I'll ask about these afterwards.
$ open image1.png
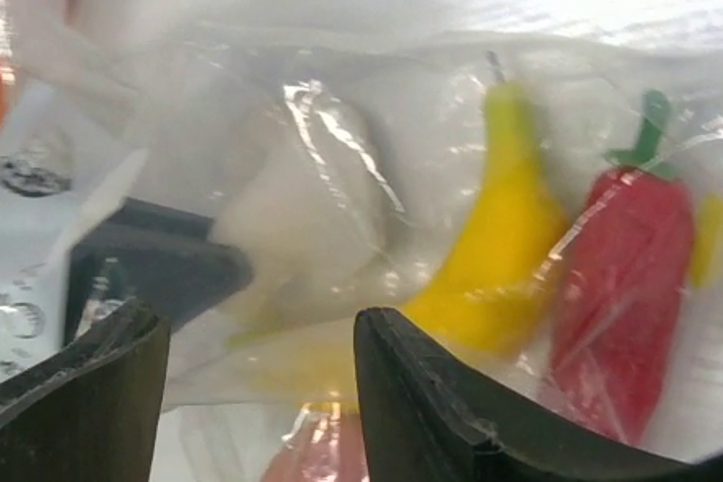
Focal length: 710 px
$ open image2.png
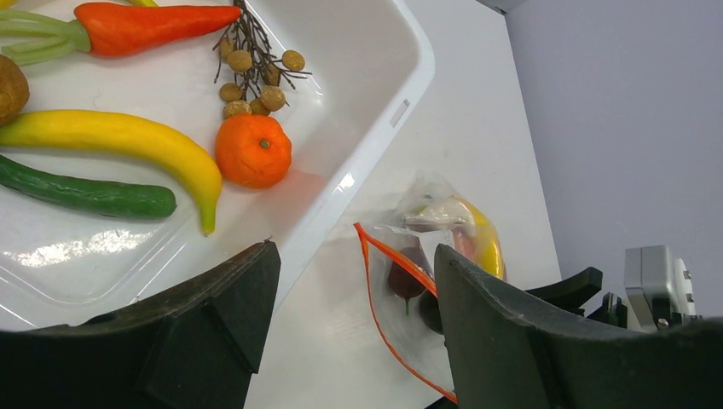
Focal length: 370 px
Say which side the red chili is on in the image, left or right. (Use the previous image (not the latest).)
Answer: right
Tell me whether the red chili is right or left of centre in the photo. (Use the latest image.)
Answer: left
